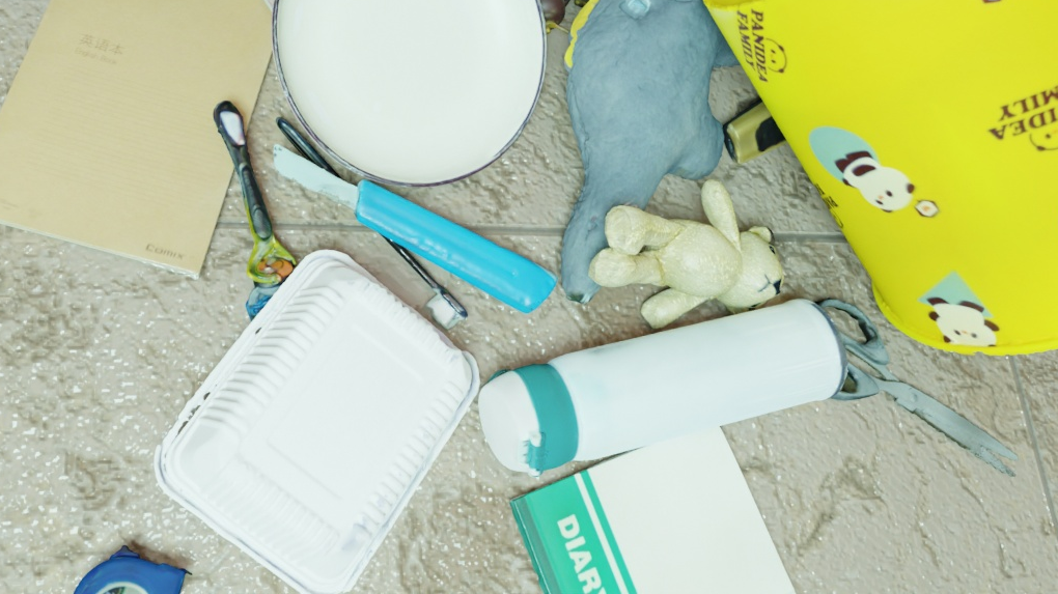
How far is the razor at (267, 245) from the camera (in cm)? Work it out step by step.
Edges: (224, 100), (260, 311)
Actual size across the line of sight ≈ 13.3 cm
Size in pixels = √((260 − 224)² + (311 − 100)²) = 214 px
Focal length ≈ 950 px
Depth = focal length × actual size / size in pixels = 950 × 13.3 / 214 = 59.0 cm
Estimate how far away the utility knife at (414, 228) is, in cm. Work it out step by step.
Edges: (274, 151), (546, 298)
Actual size across the line of sight ≈ 19.7 cm
Size in pixels = √((546 − 274)² + (298 − 151)²) = 309 px
Depth = focal length × actual size / size in pixels = 950 × 19.7 / 309 = 60.6 cm
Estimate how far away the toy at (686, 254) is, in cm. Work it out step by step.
Edges: (594, 281), (770, 230)
Actual size across the line of sight ≈ 11.7 cm
Size in pixels = √((770 − 594)² + (281 − 230)²) = 183 px
Depth = focal length × actual size / size in pixels = 950 × 11.7 / 183 = 60.7 cm
